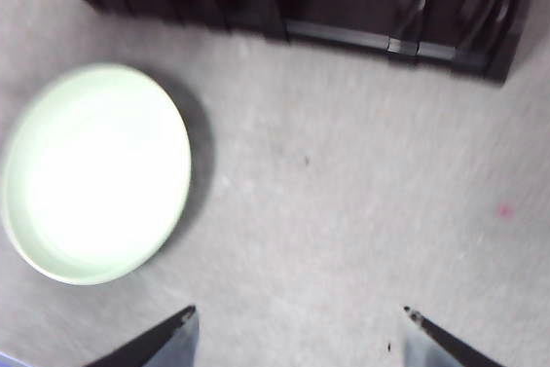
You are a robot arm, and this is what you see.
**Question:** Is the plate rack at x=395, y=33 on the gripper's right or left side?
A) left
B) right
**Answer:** B) right

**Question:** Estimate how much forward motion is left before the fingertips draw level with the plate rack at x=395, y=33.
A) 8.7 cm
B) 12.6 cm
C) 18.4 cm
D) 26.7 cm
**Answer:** D) 26.7 cm

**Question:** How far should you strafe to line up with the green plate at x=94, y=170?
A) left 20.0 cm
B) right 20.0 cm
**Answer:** A) left 20.0 cm

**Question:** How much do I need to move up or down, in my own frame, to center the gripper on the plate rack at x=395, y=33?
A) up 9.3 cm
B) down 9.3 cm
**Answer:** A) up 9.3 cm

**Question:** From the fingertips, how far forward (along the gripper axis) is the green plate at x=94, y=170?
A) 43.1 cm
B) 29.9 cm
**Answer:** B) 29.9 cm

